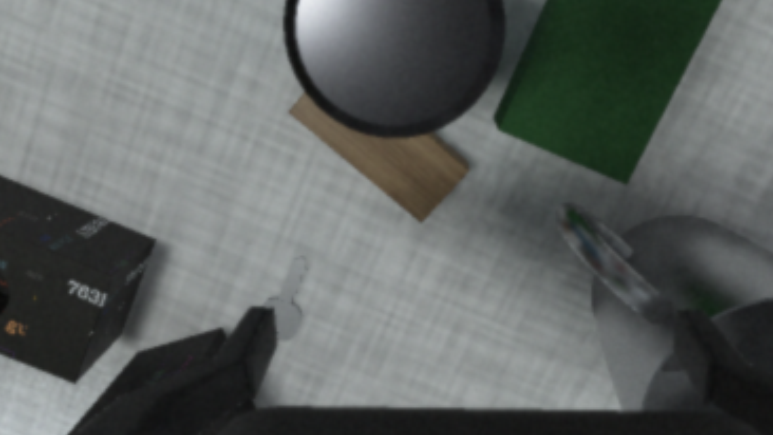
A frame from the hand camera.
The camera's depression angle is 72°.
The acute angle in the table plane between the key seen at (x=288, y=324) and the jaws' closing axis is 67°.
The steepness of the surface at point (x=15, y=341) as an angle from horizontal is 0°.
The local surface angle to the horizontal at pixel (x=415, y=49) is 0°.
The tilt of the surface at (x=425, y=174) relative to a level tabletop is 0°.
